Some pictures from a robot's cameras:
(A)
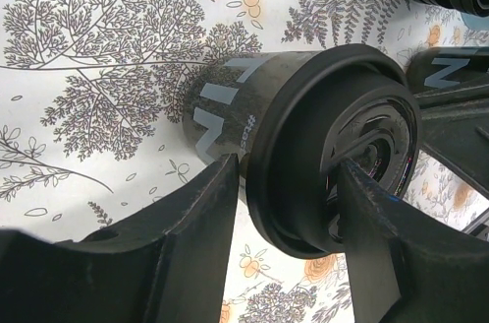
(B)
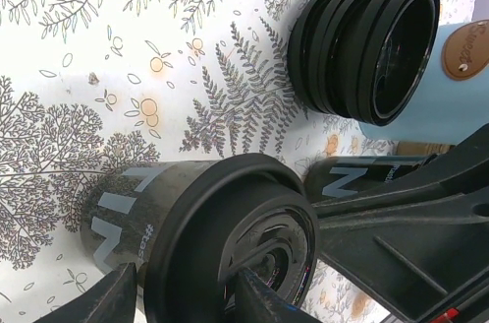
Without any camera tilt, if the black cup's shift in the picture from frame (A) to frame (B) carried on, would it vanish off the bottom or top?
bottom

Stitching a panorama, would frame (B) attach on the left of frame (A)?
no

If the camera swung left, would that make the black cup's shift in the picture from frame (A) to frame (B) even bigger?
no

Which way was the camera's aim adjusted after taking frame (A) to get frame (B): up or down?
up

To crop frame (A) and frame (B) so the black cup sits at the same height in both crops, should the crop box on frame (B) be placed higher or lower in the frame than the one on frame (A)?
lower

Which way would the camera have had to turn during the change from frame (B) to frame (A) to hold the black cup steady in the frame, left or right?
right

